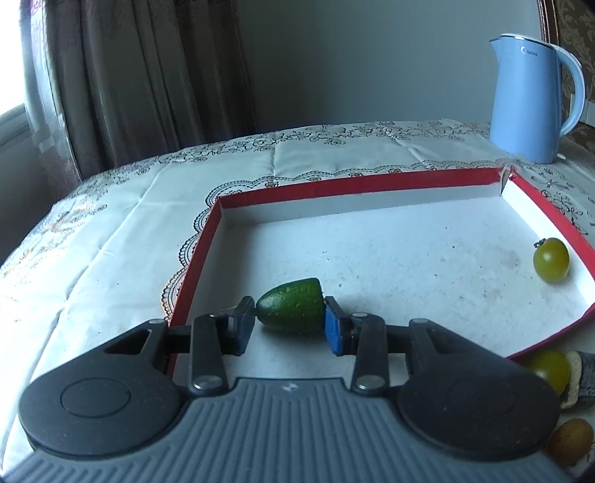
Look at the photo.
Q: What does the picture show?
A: A black gripper holds a green item over a shallow white box with red edges, on a table with a patterned cloth and a blue jug.
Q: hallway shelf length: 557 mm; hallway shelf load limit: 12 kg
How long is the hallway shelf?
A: The hallway shelf is 557 mm long.
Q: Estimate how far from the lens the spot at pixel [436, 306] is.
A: Roughly 6.4 inches
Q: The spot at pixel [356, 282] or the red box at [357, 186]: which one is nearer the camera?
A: The spot at pixel [356, 282]
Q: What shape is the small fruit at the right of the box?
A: It is round.
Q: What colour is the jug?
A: Light blue
